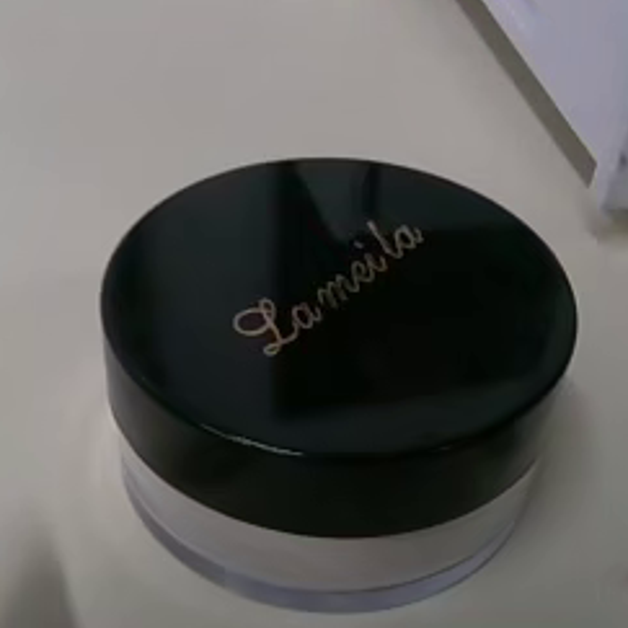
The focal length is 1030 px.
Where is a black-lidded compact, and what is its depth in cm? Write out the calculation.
Location: (342, 334)
Edge pixels: (109, 385), (556, 385)
Apparent size = 556 - 109 = 447 px
Actual size: about 4.5 cm
Depth = focal length * actual size / apparent size = 1030 * 4.5 / 447 = 10.4 cm
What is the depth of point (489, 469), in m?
0.101
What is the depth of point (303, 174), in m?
0.123
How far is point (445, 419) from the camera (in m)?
0.098
